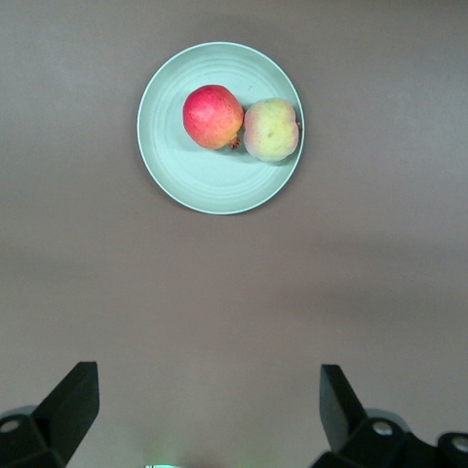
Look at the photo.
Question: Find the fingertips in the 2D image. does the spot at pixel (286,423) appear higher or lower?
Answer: lower

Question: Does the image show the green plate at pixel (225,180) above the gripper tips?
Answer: yes

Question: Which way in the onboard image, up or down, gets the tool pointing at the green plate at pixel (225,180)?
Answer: up

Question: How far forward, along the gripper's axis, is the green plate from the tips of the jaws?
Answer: about 39.4 cm

